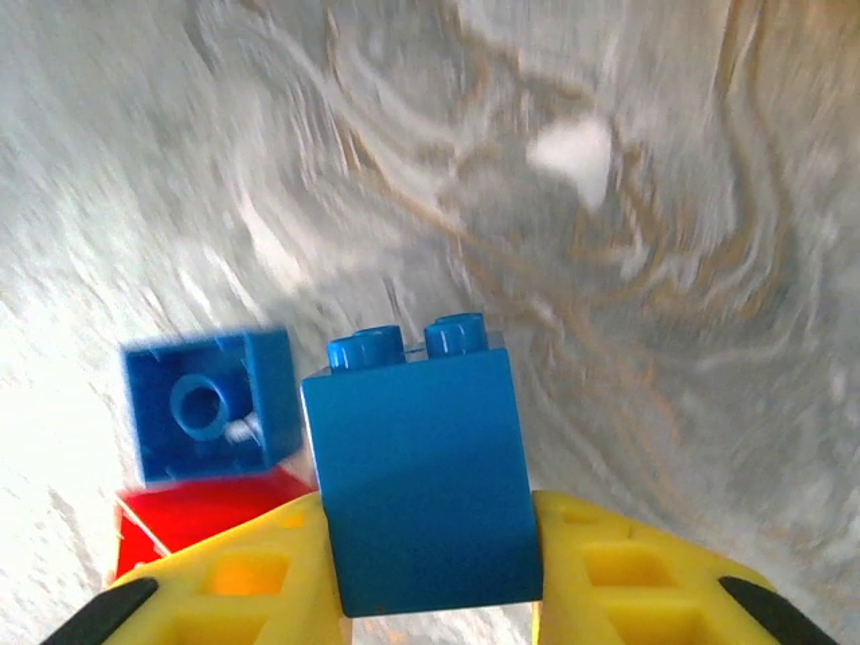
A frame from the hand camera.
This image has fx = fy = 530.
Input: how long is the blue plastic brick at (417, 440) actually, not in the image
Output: 1.8 inches.
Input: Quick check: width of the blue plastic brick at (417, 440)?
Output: 1.2 inches.
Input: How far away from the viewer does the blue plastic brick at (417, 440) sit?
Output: 3.1 inches.
